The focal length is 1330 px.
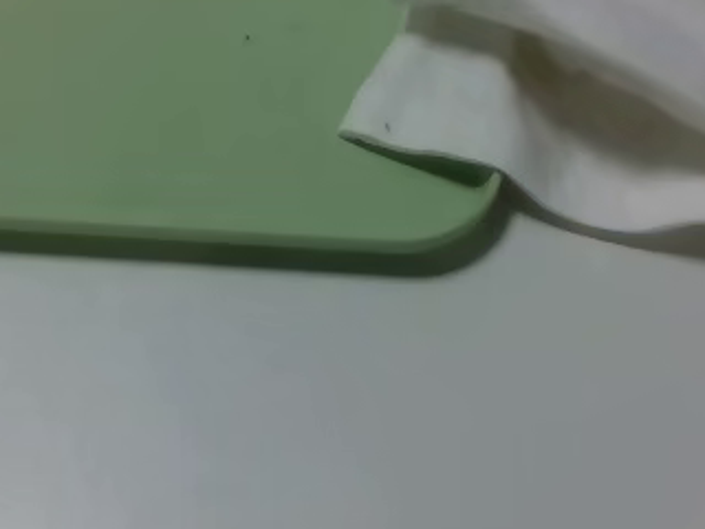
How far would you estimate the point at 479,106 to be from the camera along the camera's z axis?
41.9cm

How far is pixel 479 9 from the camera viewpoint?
419 mm

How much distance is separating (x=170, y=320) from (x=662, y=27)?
0.172m

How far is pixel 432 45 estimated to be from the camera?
1.416ft

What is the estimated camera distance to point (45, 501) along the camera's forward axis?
35.4 cm

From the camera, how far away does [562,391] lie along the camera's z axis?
0.375m

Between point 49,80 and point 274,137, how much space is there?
7.6cm

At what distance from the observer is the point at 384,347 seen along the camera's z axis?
1.250 ft

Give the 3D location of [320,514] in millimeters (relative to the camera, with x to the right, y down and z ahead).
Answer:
(-8, 66, 354)

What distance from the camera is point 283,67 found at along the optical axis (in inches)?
16.92

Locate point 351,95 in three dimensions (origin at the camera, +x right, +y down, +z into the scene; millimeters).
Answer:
(0, -54, 426)

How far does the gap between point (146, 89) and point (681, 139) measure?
170mm

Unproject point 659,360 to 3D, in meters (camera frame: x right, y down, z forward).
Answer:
(0.086, 0.027, 0.380)

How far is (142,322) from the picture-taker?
384mm

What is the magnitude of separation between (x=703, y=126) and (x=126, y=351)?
7.29 inches

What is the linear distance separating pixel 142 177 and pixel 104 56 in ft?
0.163

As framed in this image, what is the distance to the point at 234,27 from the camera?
43.8cm

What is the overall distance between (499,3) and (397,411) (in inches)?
5.22
